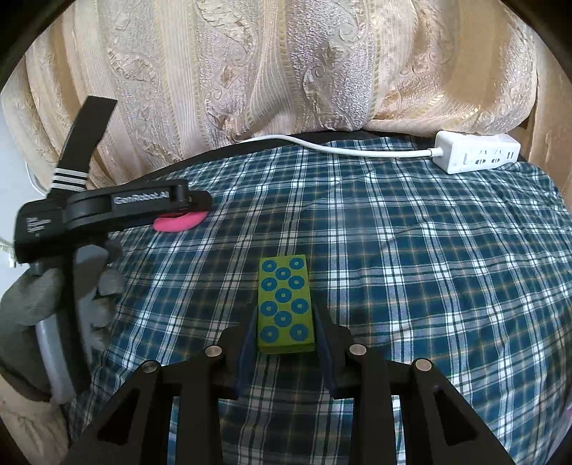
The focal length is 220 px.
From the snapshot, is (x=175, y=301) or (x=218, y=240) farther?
(x=218, y=240)

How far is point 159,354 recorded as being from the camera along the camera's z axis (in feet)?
0.421

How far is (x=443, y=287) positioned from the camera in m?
0.119

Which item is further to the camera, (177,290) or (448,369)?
(177,290)

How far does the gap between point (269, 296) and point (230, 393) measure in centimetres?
6.3

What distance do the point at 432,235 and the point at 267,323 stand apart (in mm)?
140

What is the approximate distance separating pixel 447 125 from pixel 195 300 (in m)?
0.314

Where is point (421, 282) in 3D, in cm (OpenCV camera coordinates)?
(8.9, 2.0, 12.6)

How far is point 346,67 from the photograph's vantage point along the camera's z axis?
167mm

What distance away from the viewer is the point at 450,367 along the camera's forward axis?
87 millimetres

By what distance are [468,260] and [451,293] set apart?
0.036 m

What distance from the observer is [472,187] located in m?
0.171

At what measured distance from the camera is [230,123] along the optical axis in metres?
0.298

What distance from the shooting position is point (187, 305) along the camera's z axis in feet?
0.502

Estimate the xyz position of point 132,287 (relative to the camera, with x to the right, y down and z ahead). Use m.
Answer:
(-0.153, 0.035, 0.177)

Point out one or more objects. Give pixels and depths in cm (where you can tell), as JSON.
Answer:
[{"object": "white power strip", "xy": [479, 157]}, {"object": "green block", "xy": [284, 304], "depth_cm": 11.5}, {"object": "cloth", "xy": [429, 268], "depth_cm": 13.1}]

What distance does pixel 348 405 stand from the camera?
0.298 feet

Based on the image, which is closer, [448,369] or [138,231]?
[448,369]
